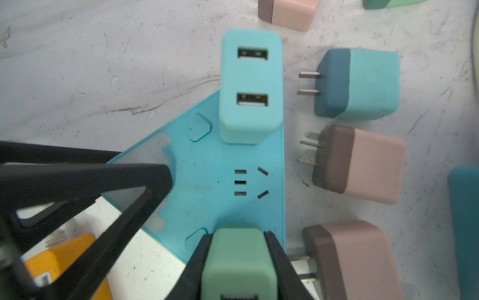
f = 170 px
Is the blue power strip to the gripper's left or to its right?

Left

From the tips of the fingers, how far forward along the approach axis is the blue power strip, in centimeters?

2.3 centimetres

How far forward until the jaws are level with the teal plug at 250,85, in centimeters?

0.8 centimetres

how do i move the hand so it points straight at the teal plug at 250,85, left/right and up/down
I need it in centimeters.

0.6 centimetres right, then 7.7 centimetres up

Robot, how far up or down in your own frame do you need to shift to line up with the blue power strip, in centimeters?

2.5 centimetres up

In 3D, how far are the fingertips from the green plug at 238,262, in centimeters?

3.5 centimetres

